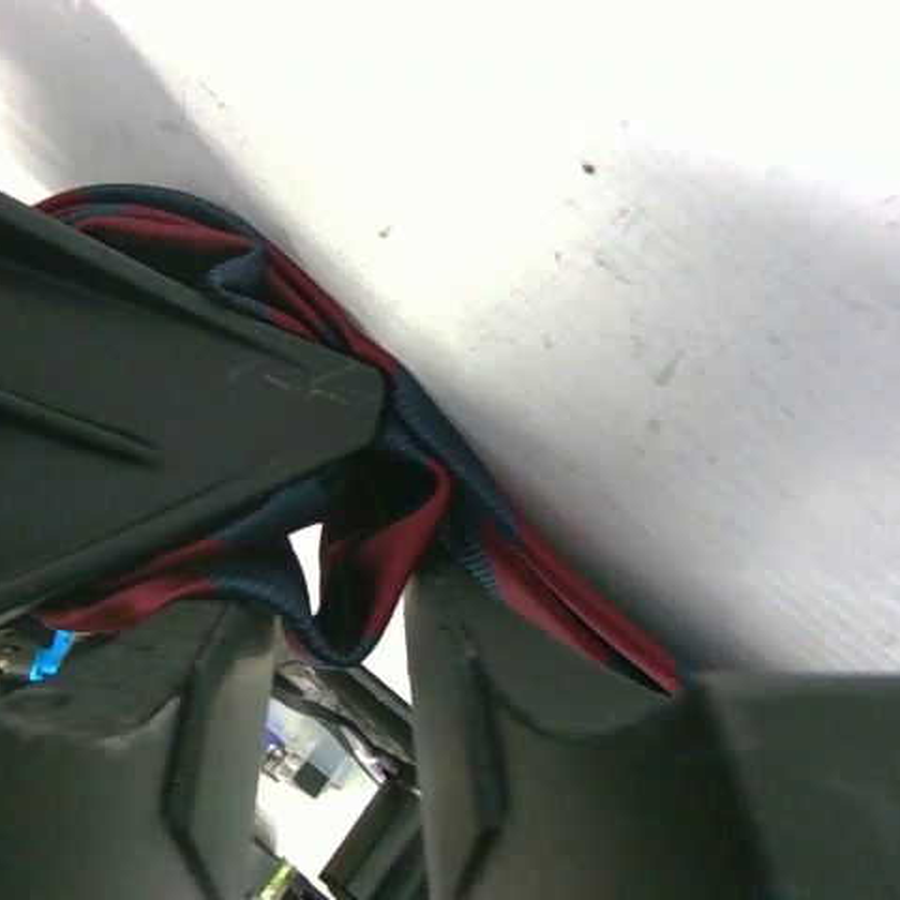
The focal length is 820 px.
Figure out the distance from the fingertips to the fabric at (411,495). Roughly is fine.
Something like 0.02 m.
